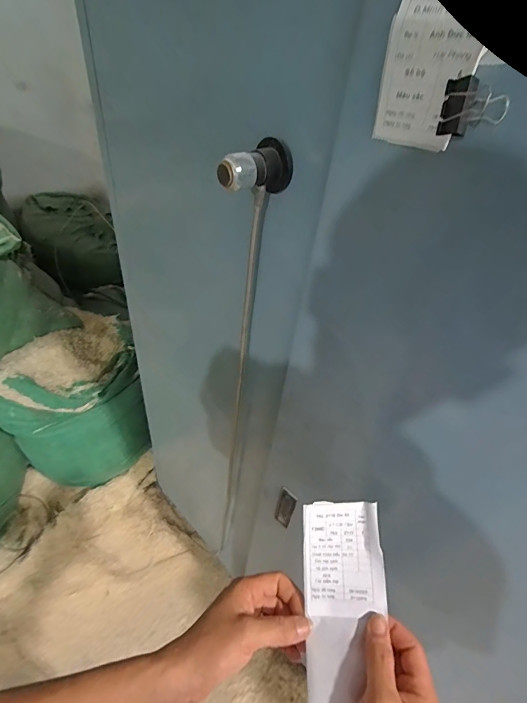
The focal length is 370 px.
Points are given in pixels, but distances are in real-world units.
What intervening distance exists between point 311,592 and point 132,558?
49.71 inches

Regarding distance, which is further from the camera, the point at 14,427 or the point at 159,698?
the point at 14,427

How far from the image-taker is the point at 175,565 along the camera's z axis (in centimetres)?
138.8

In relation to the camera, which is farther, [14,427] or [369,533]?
[14,427]

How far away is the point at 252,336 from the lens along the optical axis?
583 mm

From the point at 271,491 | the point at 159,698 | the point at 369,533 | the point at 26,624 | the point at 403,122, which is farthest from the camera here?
the point at 26,624

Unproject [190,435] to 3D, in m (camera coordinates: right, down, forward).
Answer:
(-0.284, 0.327, 1.429)

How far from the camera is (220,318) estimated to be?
1.252 meters

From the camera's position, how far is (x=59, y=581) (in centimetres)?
128.2

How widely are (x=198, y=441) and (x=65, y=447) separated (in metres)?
0.472

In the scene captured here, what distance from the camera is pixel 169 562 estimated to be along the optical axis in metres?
1.392

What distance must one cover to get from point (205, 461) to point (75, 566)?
0.574 m

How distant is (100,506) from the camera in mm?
1443

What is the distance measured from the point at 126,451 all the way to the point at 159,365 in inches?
16.41

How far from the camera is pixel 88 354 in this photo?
1.396m

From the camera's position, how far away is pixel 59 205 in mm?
2295

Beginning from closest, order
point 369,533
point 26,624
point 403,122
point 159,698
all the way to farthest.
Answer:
point 403,122, point 159,698, point 369,533, point 26,624

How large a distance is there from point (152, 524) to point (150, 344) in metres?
0.757

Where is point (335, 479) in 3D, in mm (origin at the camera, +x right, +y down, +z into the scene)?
(107, 191, 551)

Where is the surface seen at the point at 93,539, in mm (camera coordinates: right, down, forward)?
(-641, 708, 1387)

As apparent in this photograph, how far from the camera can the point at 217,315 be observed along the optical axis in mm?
1245

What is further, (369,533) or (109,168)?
(109,168)

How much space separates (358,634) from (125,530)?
131.8cm
